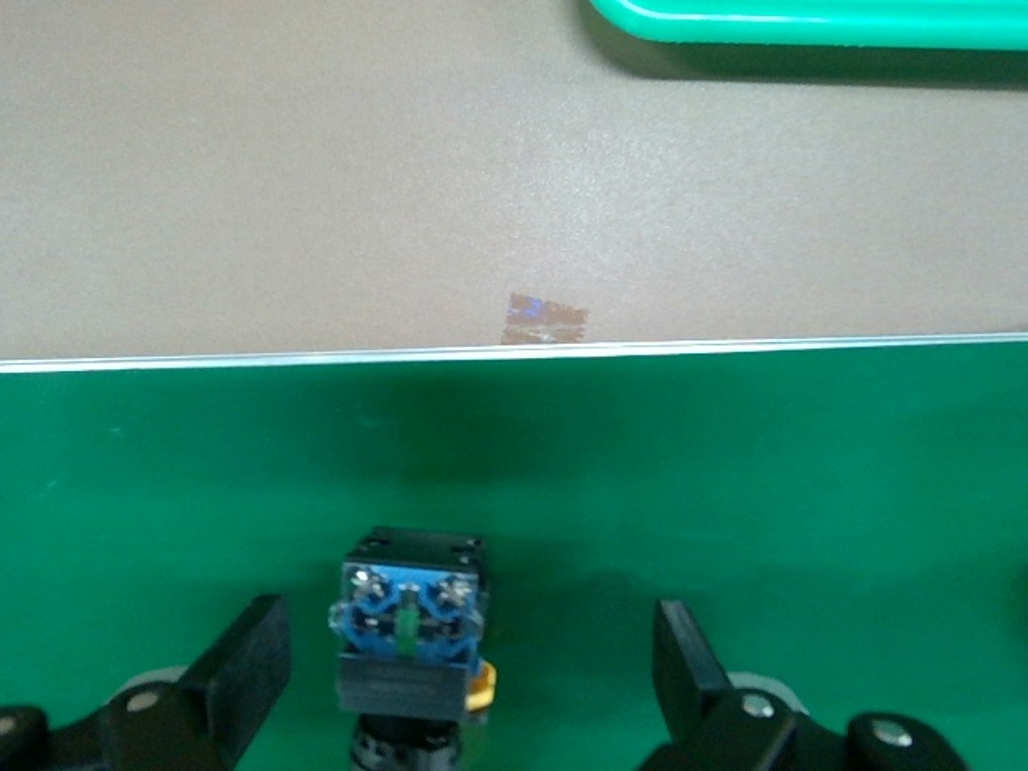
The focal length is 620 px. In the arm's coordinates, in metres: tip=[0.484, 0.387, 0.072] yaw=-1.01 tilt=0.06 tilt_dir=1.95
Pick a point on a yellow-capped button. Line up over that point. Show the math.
Yellow-capped button: at (410, 632)
Where the gripper would land: (477, 614)
Gap right in the picture ≈ -0.013 m
Gap up in the picture ≈ 0.005 m, ignoring height (the point only appears below the landing spot because of the viewpoint)
Picture right, in the arm's axes = (cos(yaw), sin(yaw)) = (cos(-1.01), sin(-1.01)) = (0.532, -0.847)
Picture up, in the arm's axes = (-sin(yaw), cos(yaw)) = (0.847, 0.532)
Move = gap right · picture right + gap up · picture up = -0.013 · (0.532, -0.847) + 0.005 · (0.847, 0.532) = (-0.003, 0.014) m
Target = tip + move = (0.484, 0.387) + (-0.003, 0.014) = (0.481, 0.401) m
Distance to move = √((-0.003)² + 0.014²) = 0.014 m
Already lined up (within 0.02 m)? 0.014 < 0.02, so yes
